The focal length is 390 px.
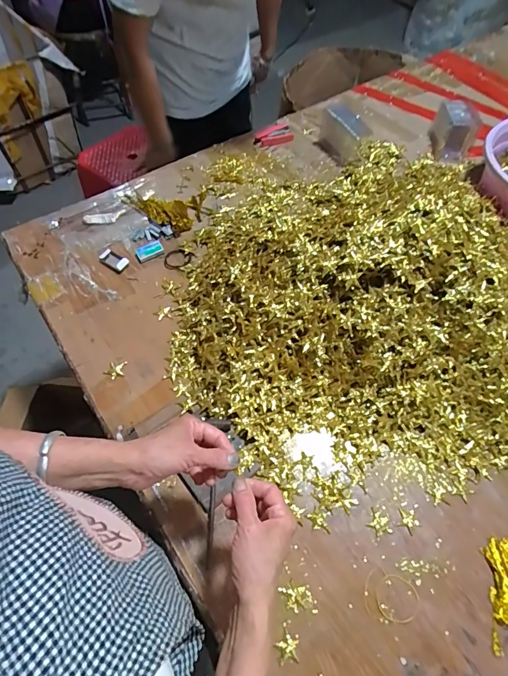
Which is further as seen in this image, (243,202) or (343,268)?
(243,202)

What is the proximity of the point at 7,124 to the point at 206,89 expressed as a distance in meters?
1.322

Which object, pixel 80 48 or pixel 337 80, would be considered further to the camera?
pixel 80 48

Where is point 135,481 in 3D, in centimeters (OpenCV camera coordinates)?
(-11.8, 14.3, 38.5)

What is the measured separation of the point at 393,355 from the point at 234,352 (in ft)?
0.819

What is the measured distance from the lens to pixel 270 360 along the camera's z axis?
61.4 cm

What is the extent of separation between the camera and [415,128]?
103.7cm

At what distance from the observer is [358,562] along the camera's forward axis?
1.743 feet

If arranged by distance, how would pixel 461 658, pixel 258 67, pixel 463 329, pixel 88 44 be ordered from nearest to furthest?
pixel 461 658
pixel 463 329
pixel 258 67
pixel 88 44

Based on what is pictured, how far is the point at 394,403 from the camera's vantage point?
0.610 meters

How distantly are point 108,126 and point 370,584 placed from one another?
2.724m

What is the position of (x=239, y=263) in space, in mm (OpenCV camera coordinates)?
(-25, -127, 654)

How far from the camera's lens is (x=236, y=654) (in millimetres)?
328

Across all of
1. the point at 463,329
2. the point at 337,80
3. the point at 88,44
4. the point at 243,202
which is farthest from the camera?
the point at 88,44

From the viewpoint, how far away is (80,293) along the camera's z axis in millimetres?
749

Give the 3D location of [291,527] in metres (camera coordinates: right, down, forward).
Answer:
(0.037, 0.190, 0.387)

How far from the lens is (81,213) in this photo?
85.8cm

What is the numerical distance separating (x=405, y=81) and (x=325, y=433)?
1.083 meters

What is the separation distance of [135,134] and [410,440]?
1298mm

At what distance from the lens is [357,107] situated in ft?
3.511

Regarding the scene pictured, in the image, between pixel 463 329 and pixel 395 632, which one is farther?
pixel 463 329

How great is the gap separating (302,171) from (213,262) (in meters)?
0.390

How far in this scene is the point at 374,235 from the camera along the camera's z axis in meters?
0.599
